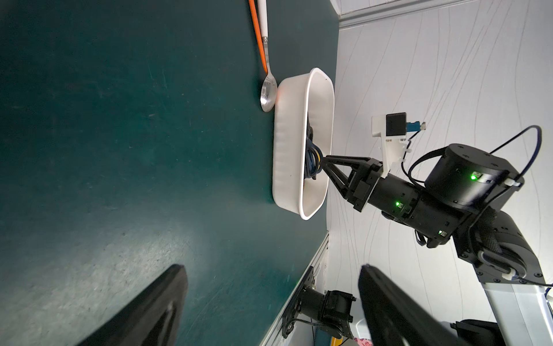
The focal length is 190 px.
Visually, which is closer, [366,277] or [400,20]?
[366,277]

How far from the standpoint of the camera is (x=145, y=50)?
15.3 centimetres

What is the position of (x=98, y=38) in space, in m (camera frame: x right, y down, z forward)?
(-0.117, -0.081, 0.129)

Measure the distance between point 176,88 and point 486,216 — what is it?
0.369 meters

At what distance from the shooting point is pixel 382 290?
7.9cm

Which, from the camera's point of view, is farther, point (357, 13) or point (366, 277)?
point (357, 13)

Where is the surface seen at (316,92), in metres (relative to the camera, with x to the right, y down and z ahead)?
(0.085, -0.143, 0.391)

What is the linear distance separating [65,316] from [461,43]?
2.792 feet

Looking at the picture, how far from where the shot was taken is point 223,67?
22.4cm

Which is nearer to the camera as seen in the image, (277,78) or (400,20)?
(277,78)

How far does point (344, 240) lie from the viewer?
0.756 metres

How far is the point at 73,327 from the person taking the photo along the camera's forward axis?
0.436 ft

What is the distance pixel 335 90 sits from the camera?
68.4 centimetres

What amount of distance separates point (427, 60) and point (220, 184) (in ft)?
2.201

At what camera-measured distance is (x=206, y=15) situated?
0.647 ft

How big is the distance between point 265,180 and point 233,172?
8.2cm

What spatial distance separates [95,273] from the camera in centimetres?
14.1

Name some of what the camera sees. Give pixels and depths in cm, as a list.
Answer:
- white-handled spoon (268, 93): 29.3 cm
- orange stick (258, 39): 26.4 cm
